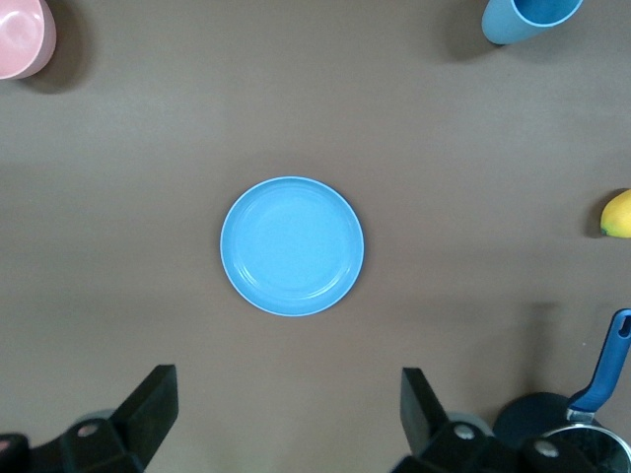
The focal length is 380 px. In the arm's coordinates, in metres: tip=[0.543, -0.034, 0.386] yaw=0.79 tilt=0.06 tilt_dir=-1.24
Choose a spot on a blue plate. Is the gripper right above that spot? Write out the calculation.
Blue plate: at (292, 238)
Going straight down, the gripper lands at: (314, 235)
Error right in the image ≈ -0.031 m
Error up in the image ≈ -0.004 m
Image right, in the arm's axes = (cos(yaw), sin(yaw)) = (cos(0.79), sin(0.79)) = (0.704, 0.710)
Image up, in the arm's axes = (-sin(yaw), cos(yaw)) = (-0.710, 0.704)
Move = error right * image right + error up * image up = -0.031 * (0.704, 0.710) + (-0.004) * (-0.710, 0.704) = (-0.019, -0.025) m
Goal = tip + move = (0.543, -0.034) + (-0.019, -0.025) = (0.524, -0.059) m
Distance to move = sqrt((-0.019)^2 + (-0.025)^2) = 0.031 m
Lined up (within 0.02 m)? 0.031 >= 0.02, so no
